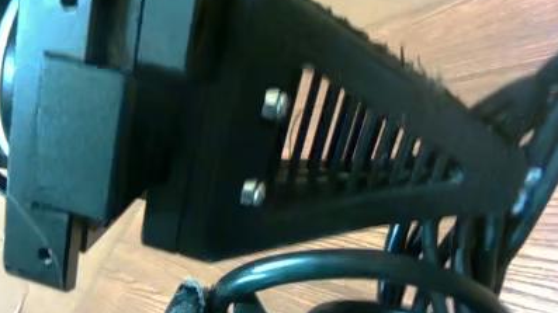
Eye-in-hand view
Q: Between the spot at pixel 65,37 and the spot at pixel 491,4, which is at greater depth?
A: spot at pixel 491,4
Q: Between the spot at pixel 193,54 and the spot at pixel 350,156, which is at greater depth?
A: spot at pixel 350,156
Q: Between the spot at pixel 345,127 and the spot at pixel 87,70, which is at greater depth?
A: spot at pixel 345,127
